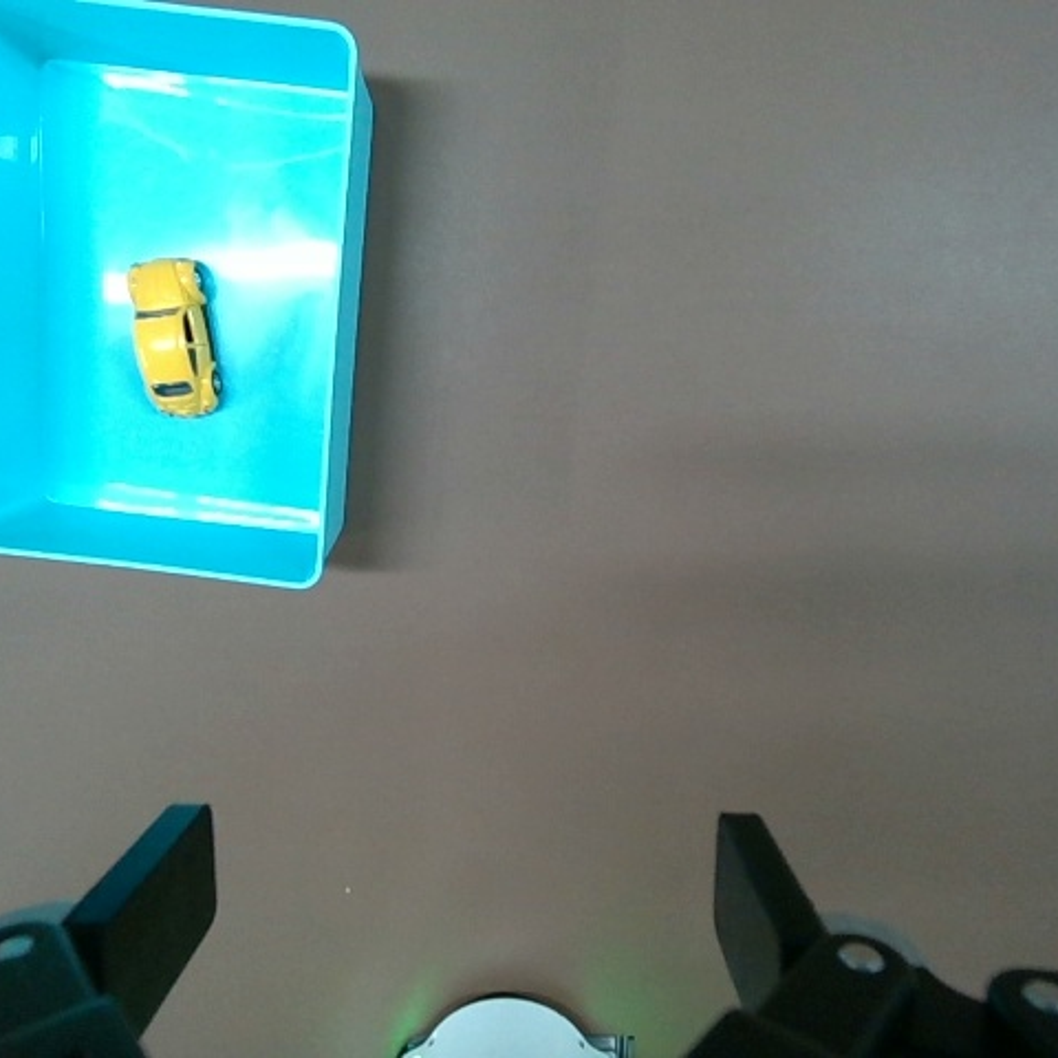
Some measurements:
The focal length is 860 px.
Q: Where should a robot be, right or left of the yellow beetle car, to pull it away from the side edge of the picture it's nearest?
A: Right
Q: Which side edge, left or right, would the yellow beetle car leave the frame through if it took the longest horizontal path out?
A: Right
